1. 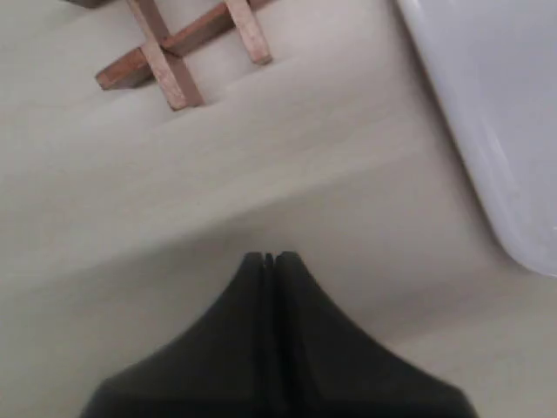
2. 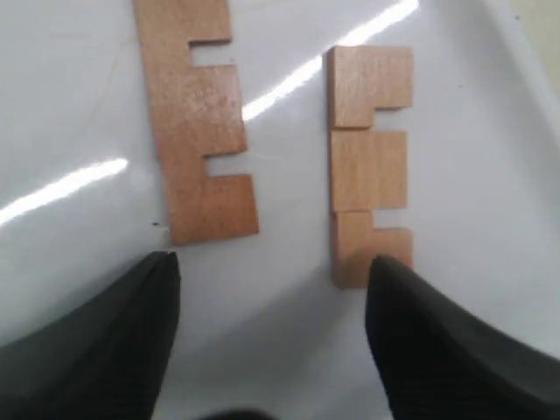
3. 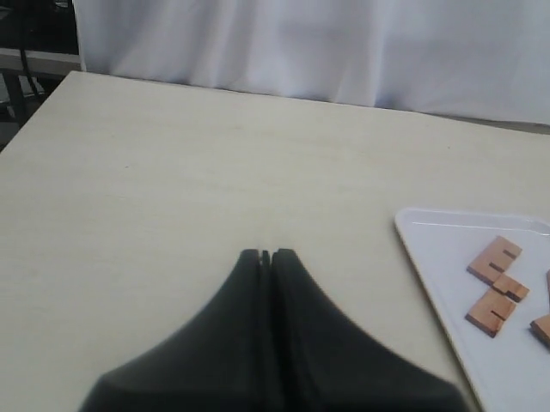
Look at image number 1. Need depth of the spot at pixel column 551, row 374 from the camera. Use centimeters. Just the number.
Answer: 18.1
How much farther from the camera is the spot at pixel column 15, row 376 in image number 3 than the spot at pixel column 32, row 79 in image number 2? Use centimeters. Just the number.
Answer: 14.2
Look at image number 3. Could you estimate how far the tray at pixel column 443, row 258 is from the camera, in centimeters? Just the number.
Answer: 40.9
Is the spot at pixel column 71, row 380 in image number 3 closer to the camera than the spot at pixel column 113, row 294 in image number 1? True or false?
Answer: false
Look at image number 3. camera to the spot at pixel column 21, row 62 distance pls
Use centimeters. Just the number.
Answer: 66.7
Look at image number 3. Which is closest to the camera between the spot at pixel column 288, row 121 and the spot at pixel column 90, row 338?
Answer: spot at pixel column 90, row 338
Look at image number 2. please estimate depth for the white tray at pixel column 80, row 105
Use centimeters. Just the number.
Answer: 12.2
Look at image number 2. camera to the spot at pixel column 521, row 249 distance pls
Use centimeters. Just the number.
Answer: 14.8
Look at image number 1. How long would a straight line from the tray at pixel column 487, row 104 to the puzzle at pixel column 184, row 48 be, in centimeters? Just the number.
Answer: 11.2
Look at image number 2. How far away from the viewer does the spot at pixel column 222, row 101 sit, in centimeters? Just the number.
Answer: 12.5
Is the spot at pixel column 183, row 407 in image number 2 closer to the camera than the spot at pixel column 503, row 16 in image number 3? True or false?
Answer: true
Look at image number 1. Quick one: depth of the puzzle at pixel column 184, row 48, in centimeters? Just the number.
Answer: 15.5
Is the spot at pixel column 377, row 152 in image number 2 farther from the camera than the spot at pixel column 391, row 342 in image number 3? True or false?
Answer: false
